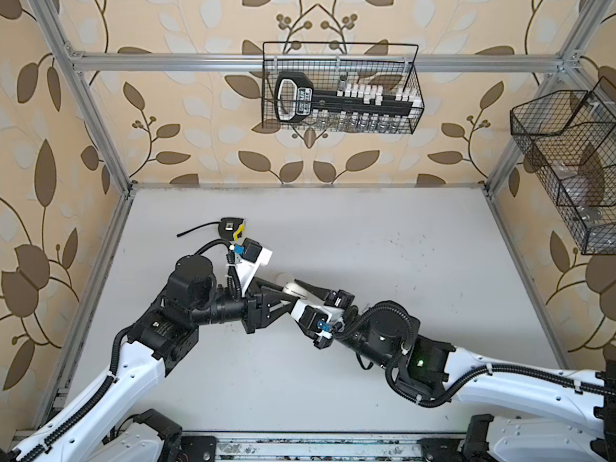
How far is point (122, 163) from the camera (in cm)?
120.1
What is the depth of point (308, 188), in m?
1.253
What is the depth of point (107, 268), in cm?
105.7
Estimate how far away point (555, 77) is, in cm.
94.2
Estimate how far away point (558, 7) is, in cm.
84.6
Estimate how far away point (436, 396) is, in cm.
55.3
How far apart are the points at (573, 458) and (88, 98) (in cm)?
121.2
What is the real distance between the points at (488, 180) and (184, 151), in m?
0.963
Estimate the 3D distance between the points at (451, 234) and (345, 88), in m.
0.548
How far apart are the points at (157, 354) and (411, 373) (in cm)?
37.1
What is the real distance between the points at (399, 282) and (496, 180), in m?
0.509
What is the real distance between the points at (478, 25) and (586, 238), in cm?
53.1
